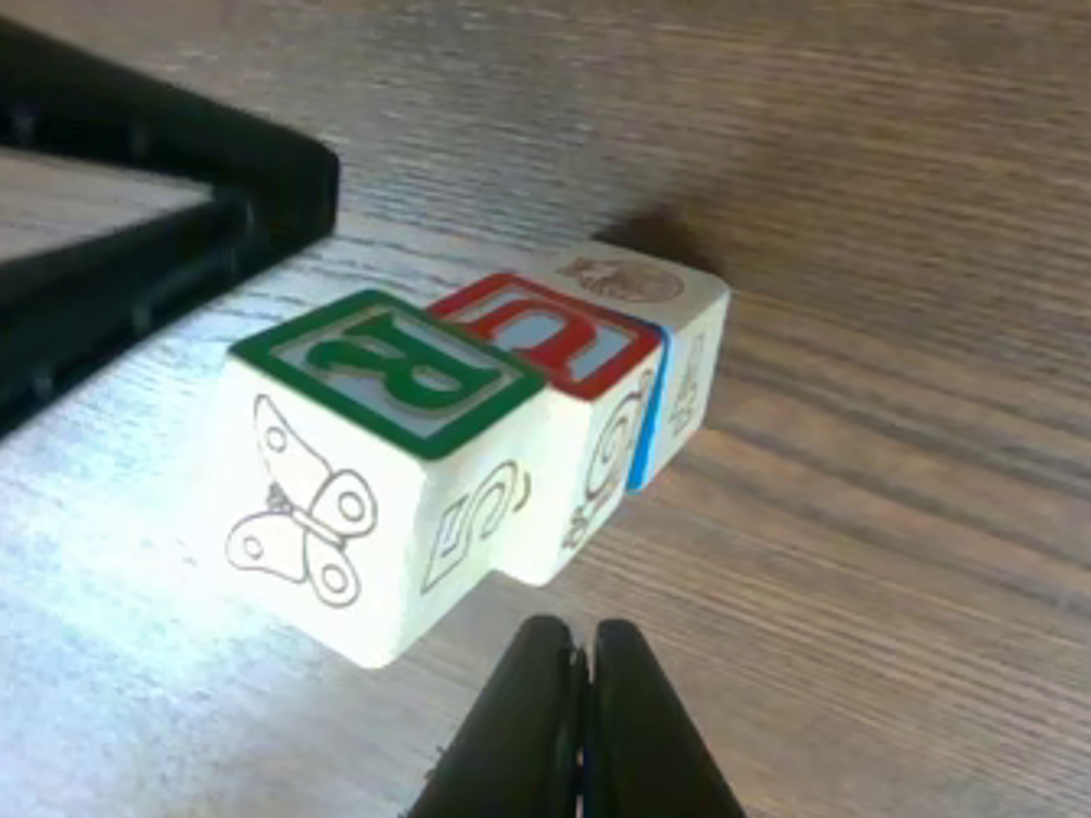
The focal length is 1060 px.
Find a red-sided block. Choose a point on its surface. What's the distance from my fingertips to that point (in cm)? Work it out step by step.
Where the fingertips would meet: pixel (571, 671), depth ≈ 9.5 cm
Red-sided block: pixel (578, 340), depth ≈ 14.9 cm
Forward = object depth − fingertip depth = 14.9 − 9.5 = 5.4 cm
Right of the fingertips ≈ 0.1 cm
Down from the fingertips ≈ -2.7 cm
Total distance = √(forward² + right² + down²) = √(5.4² + 0.1² + (-2.7)²) = 6.0 cm
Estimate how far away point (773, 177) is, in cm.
18.0
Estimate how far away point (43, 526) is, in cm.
29.2
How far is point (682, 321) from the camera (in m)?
0.166
